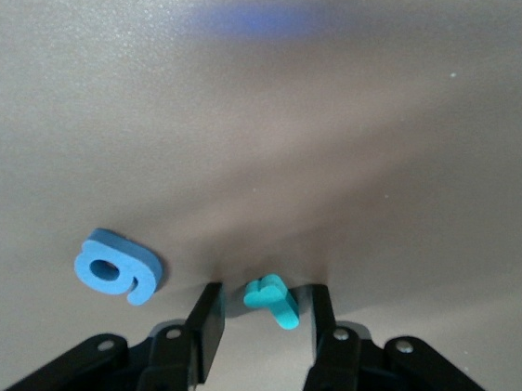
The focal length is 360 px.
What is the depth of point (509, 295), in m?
0.158
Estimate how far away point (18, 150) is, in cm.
13.0
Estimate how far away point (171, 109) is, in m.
0.124
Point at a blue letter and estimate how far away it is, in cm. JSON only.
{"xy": [120, 266], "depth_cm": 14.0}
